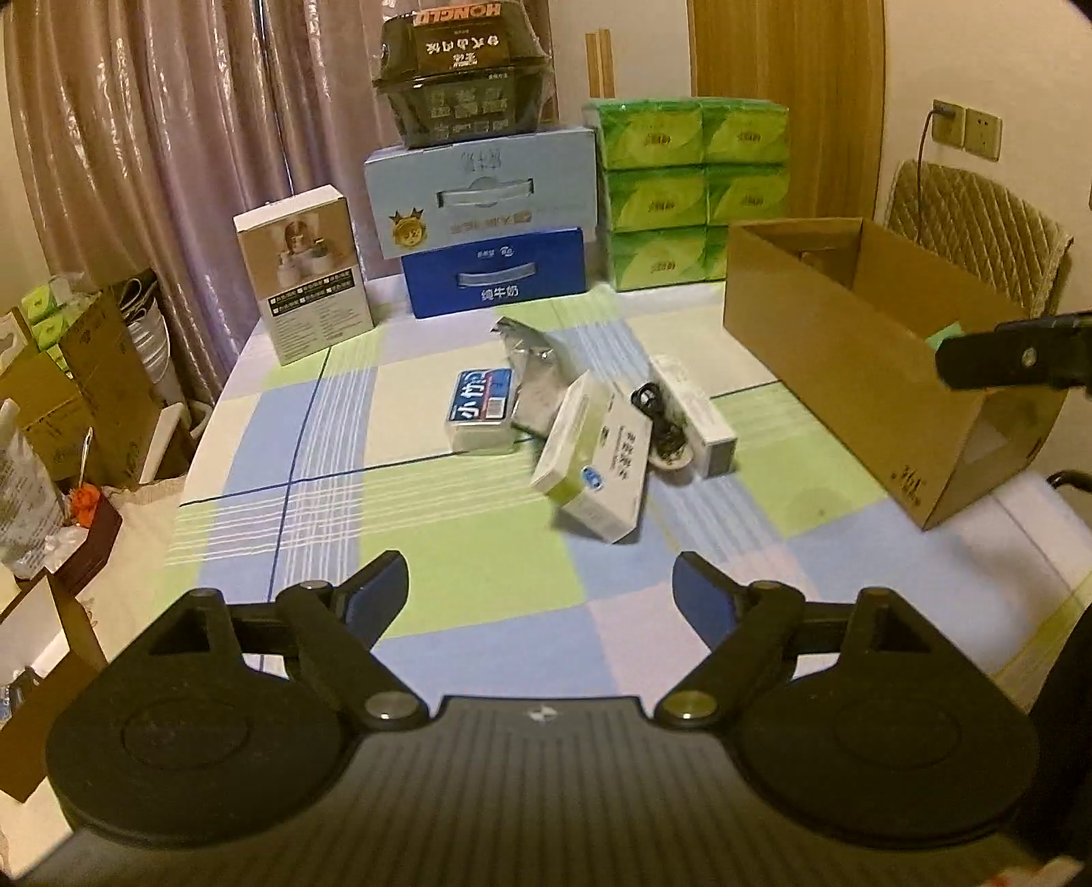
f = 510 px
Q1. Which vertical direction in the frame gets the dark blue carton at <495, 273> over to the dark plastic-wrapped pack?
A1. Up.

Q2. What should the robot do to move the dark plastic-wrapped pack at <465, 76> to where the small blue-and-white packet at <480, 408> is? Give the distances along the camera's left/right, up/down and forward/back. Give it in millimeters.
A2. Right by 33 mm; down by 366 mm; back by 32 mm.

